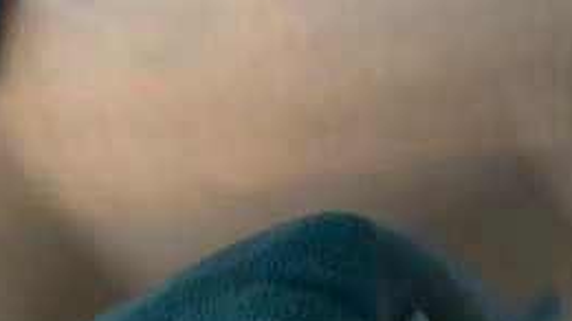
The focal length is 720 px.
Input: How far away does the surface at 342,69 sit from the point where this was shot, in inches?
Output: 25.2 in
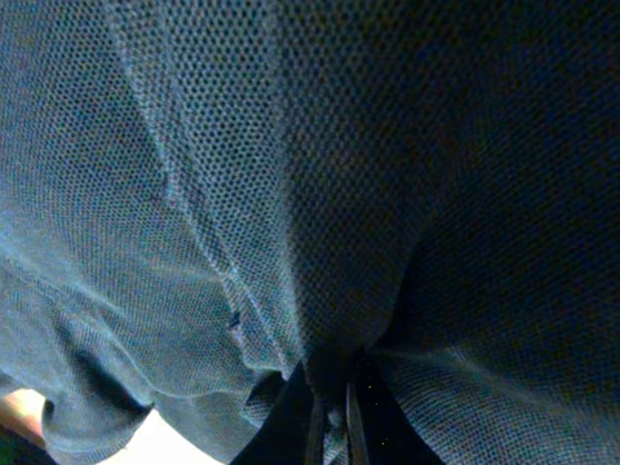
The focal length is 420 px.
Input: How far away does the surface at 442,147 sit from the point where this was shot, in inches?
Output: 2.5 in
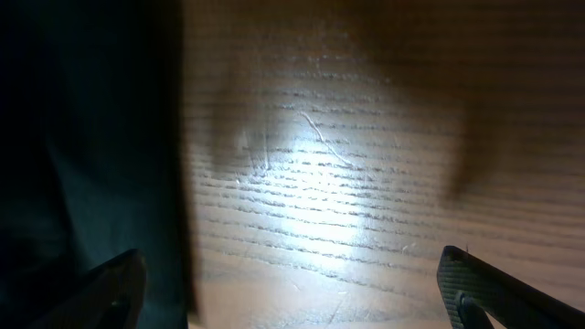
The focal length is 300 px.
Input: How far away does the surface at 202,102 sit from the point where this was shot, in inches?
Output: 4.3 in
